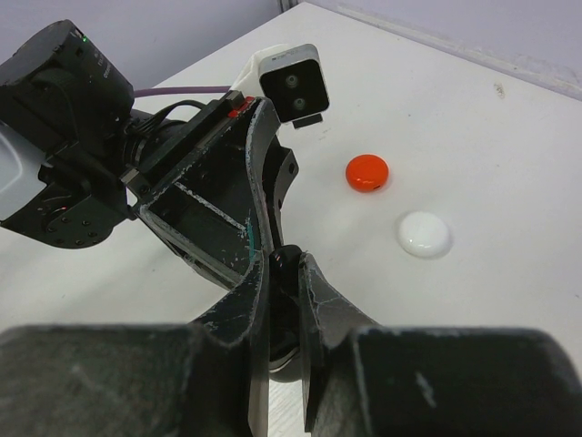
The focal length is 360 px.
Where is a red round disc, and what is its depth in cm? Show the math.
Pixel: (366, 170)
Opposite edges: (346, 173), (388, 173)
Size in the image = 388 − 346 = 42 px
True size ≈ 4.8 cm
Distance = focal length × true size ÷ size in the image = 360 × 4.8 ÷ 42 = 41.1 cm
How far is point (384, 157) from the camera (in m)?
0.43
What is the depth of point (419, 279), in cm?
33.7
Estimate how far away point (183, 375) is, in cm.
3.1
